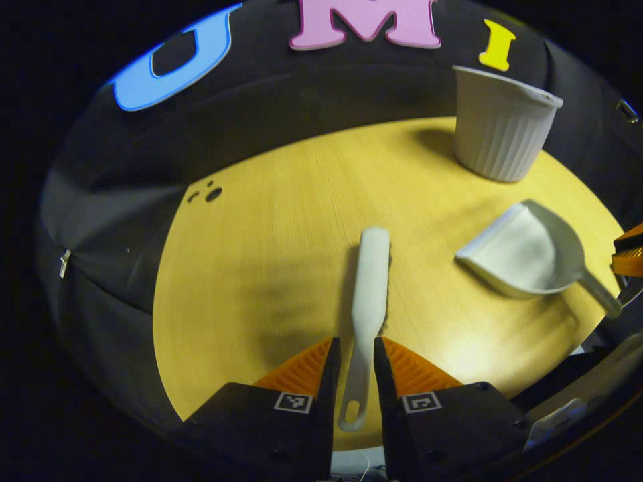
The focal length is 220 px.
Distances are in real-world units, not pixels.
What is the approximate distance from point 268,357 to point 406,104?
2.125 feet

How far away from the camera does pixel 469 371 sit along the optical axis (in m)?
0.16

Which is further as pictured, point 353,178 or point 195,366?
point 353,178

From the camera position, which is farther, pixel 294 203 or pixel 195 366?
pixel 294 203

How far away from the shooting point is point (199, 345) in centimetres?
25.8

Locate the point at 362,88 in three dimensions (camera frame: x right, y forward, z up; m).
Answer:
(0.069, 0.338, 0.366)

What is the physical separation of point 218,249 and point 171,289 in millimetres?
137

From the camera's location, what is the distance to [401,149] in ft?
1.30

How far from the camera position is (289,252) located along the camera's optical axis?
0.32 m

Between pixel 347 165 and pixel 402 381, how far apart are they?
0.40 m

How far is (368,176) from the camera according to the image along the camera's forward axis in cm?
36.7

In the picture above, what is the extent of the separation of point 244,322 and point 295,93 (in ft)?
1.49

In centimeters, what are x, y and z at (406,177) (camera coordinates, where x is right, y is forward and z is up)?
(15.0, 34.7, 13.3)

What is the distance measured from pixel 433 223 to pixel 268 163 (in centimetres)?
38.6

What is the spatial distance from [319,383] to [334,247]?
232 millimetres

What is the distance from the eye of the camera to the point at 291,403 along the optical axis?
6.2 centimetres

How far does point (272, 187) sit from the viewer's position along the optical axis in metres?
0.41

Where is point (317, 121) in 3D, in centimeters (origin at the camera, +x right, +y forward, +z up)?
(-1.8, 41.7, 30.7)

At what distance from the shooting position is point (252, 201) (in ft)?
1.33

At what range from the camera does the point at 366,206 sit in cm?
33.1
